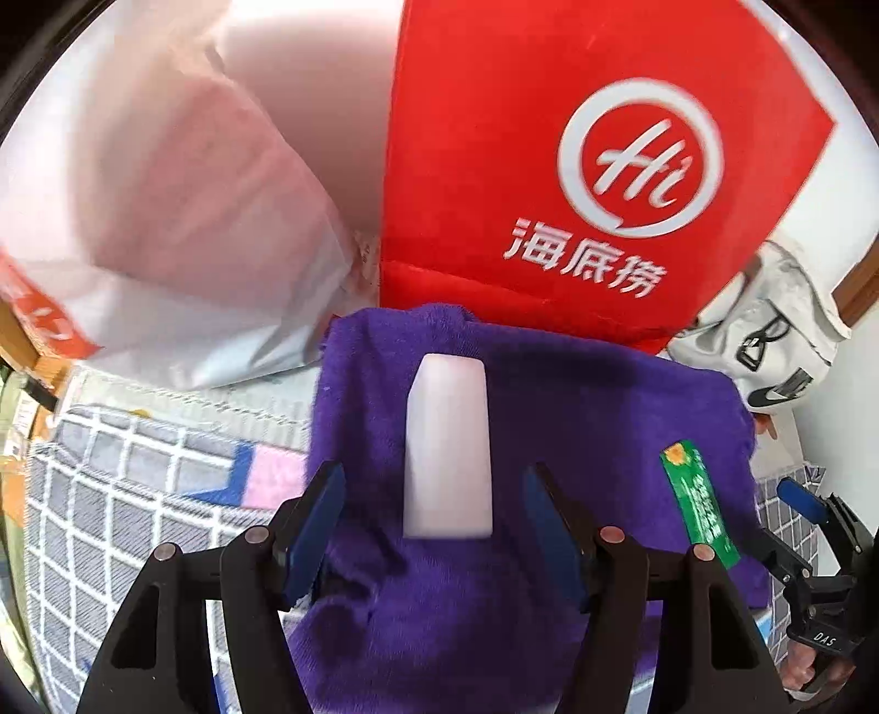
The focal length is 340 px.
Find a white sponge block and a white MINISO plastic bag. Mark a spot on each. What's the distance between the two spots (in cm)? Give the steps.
White sponge block: pixel (446, 492), depth ≈ 12.7 cm
White MINISO plastic bag: pixel (196, 261), depth ≈ 9.6 cm
Offset in the image plane ≈ 12.7 cm
Depth offset = 12.7 - 9.6 = 3.1 cm
Total distance = √(offset in the image plane² + depth offset²) = √(12.7² + 3.1²) = 13.1 cm
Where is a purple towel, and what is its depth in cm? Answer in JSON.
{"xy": [422, 625], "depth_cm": 14.1}
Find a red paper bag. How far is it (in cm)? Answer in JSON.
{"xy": [590, 162], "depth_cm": 11.2}
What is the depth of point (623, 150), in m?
0.103
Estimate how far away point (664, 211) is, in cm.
12.3
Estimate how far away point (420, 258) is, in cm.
18.0
